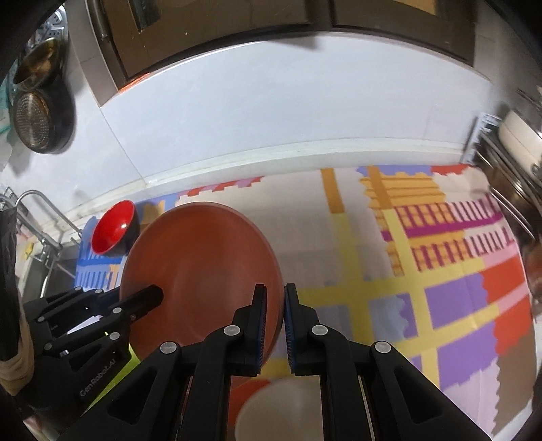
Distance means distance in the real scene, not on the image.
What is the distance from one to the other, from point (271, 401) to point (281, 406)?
13 mm

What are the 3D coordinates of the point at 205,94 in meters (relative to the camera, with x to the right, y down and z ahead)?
(-0.104, -0.208, 0.250)

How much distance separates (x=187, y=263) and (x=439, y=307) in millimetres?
307

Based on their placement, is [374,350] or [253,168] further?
[253,168]

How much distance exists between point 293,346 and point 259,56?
31.6 centimetres

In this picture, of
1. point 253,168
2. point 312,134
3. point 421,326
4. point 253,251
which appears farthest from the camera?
point 253,168

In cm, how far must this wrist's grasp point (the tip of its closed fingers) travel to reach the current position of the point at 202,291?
7.0

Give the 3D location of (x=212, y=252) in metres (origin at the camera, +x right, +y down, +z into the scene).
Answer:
(-0.049, 0.015, 0.160)

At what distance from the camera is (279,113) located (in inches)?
11.33

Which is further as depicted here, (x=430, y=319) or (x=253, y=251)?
(x=430, y=319)

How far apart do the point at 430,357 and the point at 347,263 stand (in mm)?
177

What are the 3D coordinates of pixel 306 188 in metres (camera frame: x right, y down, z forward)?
(0.054, -0.076, 0.342)

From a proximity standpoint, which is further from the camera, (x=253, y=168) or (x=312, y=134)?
(x=253, y=168)

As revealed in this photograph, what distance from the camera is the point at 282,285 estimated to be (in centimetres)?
10.9

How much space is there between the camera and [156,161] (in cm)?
34.1

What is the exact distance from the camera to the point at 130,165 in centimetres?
33.4

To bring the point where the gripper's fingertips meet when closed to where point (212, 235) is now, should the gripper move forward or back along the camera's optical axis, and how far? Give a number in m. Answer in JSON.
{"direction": "forward", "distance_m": 0.027}

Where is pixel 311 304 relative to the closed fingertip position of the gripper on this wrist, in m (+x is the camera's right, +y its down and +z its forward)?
(0.045, 0.050, 0.114)

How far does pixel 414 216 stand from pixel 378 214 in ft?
0.22

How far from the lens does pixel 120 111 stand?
0.773 ft

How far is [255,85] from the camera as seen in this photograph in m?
0.25

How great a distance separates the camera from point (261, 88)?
0.825ft

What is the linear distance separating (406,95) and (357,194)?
204 millimetres

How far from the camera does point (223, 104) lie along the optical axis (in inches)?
10.55

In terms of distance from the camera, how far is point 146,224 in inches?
14.41

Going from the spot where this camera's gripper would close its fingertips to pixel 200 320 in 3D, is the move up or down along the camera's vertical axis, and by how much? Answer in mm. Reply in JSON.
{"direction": "down", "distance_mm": 35}

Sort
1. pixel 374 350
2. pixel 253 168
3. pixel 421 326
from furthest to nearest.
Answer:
pixel 253 168 > pixel 421 326 > pixel 374 350
